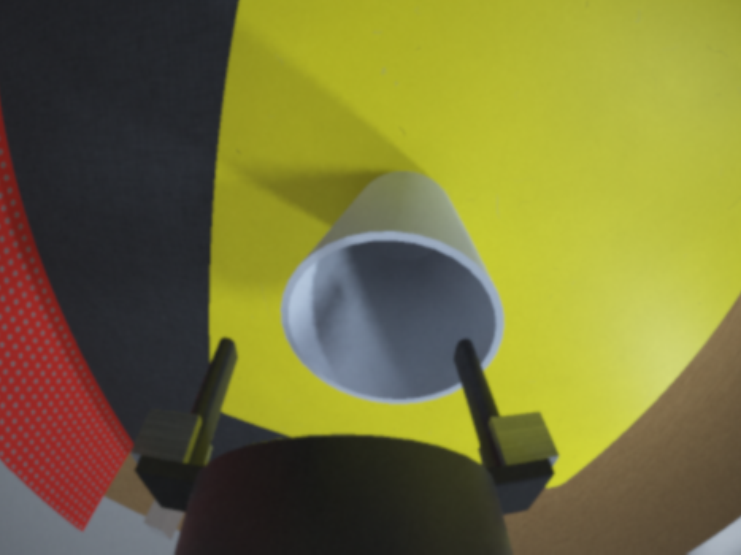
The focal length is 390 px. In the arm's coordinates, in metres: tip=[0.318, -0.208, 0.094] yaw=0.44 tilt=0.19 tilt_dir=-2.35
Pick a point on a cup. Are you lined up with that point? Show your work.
Cup: at (392, 295)
Where the gripper would land: (377, 224)
Gap right in the image ≈ 0.014 m
Gap up in the image ≈ -0.027 m
Image right, in the arm's axes = (cos(yaw), sin(yaw)) = (cos(0.44), sin(0.44)) = (0.905, 0.426)
Image up, in the arm's axes = (-sin(yaw), cos(yaw)) = (-0.426, 0.905)
Move = gap right × image right + gap up × image up = 0.014 × (0.905, 0.426) + (-0.027) × (-0.426, 0.905) = (0.024, -0.018) m
Goal = tip + move = (0.318, -0.208) + (0.024, -0.018) = (0.342, -0.226) m
Distance to move = √(0.024² + (-0.018)²) = 0.030 m
Lined up (within 0.02 m)? 0.030 ≥ 0.02, so no
